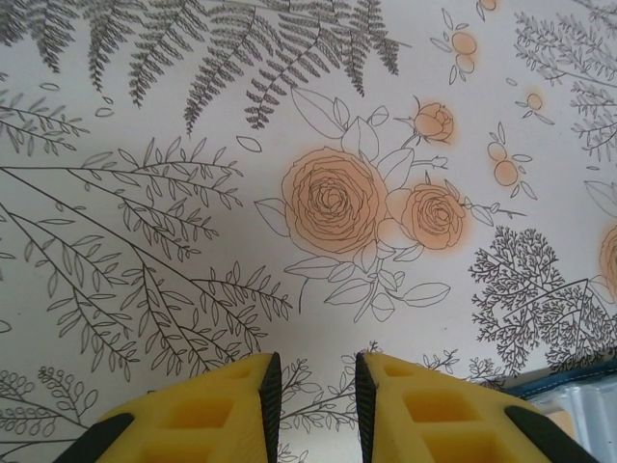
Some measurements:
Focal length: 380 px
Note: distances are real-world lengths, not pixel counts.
Prompt: Give me the direct distance from point (306, 149) to point (308, 352).
Response: 7.1 centimeters

Prompt: how far point (572, 238) from point (19, 124)
Response: 21.3 centimeters

Prompt: Order point (93, 147) and point (260, 29) by distance to the camera: which is closest?
Response: point (93, 147)

Prompt: Say the depth of point (19, 124).
Response: 11.1 centimeters

Prompt: How far away from the viewer does point (308, 352) sit?
Response: 12.4 centimeters

